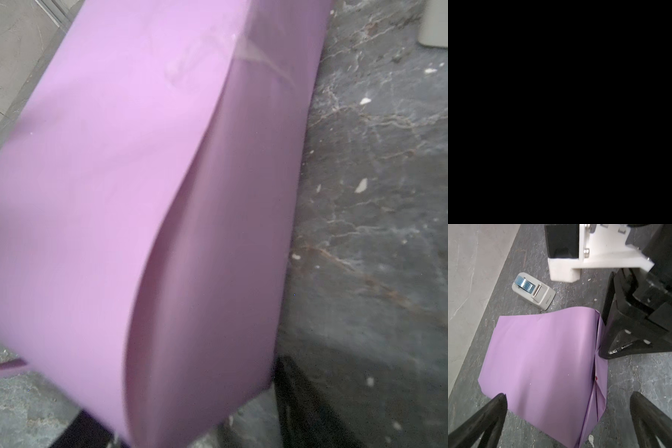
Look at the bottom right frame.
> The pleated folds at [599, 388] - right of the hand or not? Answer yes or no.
yes
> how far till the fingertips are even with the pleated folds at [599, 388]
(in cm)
roughly 3.8 centimetres
